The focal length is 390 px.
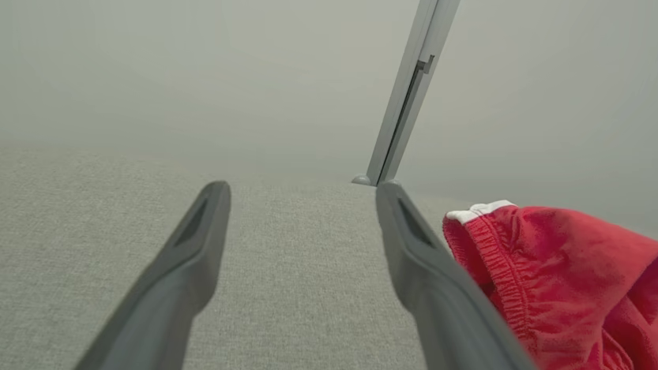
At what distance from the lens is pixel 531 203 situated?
886 mm

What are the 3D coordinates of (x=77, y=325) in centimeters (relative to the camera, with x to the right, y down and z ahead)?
(-15.1, 8.5, 22.8)

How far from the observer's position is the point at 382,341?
0.269 m

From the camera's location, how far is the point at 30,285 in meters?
0.244

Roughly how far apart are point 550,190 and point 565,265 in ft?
2.377

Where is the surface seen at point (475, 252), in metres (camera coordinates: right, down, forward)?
(0.112, 0.052, 0.302)

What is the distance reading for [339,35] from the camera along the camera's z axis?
2.192 feet

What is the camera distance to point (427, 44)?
0.698 m

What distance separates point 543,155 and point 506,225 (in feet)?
2.117

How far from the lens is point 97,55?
64.2cm

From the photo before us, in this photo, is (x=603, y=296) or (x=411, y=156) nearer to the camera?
(x=603, y=296)

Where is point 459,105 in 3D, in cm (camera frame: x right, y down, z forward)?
(25.6, -15.8, 76.1)

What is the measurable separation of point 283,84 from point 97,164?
37.8 cm

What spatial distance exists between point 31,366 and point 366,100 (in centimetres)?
63.4

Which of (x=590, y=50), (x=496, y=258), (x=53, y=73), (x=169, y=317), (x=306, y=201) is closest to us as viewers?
(x=169, y=317)

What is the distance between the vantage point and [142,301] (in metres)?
0.068

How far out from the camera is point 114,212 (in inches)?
12.94

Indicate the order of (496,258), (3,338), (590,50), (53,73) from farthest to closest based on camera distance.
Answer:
(590,50) → (53,73) → (496,258) → (3,338)

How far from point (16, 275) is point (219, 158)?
512mm

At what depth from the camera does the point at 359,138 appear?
2.518 feet

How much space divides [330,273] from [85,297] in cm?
17.4

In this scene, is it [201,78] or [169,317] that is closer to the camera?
[169,317]

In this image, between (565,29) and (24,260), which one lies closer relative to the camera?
(24,260)
